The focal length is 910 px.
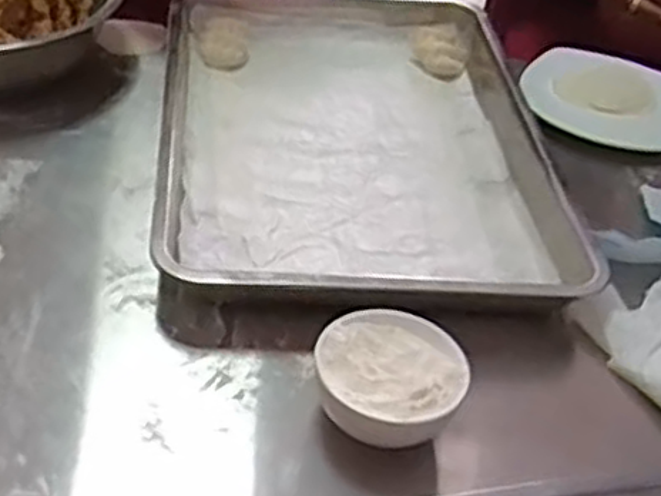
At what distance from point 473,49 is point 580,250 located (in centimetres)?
32.8

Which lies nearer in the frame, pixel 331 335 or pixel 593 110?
pixel 331 335

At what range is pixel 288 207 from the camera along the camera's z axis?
752mm

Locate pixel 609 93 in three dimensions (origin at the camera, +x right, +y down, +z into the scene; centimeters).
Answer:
(26.8, -14.9, 90.5)

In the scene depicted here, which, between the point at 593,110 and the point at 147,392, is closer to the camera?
the point at 147,392

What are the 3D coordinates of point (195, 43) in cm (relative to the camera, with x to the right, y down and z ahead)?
(-13.4, -20.3, 90.4)

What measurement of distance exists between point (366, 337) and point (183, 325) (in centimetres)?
14.0

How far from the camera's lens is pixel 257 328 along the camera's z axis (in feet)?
2.149

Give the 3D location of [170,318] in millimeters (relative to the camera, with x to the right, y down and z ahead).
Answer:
(-117, 51, 654)

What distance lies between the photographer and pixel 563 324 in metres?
0.705

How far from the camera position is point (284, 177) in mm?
781

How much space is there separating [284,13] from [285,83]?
0.116 m

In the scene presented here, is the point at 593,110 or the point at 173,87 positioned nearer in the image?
the point at 173,87

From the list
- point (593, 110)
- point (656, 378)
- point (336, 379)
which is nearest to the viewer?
point (336, 379)

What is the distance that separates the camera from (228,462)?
571mm

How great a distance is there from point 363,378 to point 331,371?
0.070 feet

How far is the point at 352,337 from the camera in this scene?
1.960 ft

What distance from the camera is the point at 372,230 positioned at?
2.449ft

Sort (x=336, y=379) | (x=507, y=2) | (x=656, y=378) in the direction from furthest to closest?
1. (x=507, y=2)
2. (x=656, y=378)
3. (x=336, y=379)

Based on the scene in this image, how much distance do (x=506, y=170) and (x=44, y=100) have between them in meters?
0.431

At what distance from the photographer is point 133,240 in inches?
28.02

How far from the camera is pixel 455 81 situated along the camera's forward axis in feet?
3.052

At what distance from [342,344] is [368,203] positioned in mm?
206
